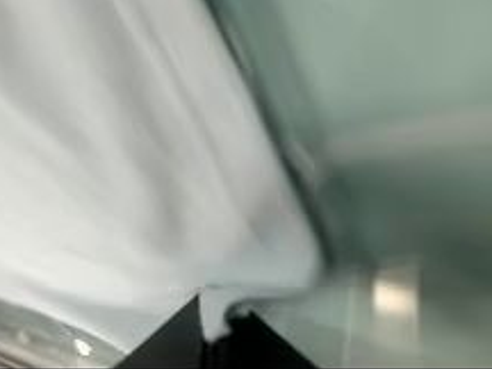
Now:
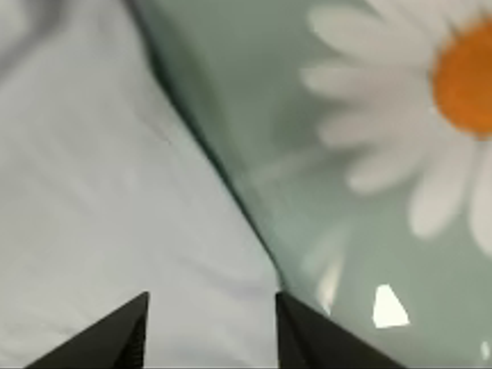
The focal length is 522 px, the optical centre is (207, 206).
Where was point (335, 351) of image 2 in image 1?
on the gripper
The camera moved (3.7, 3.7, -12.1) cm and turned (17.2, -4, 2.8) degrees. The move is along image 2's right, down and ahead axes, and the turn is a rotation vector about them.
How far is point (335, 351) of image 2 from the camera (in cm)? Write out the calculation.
In image 1: it moves with the camera, so can't triangulate
Estimated depth ≈ 14.1 cm
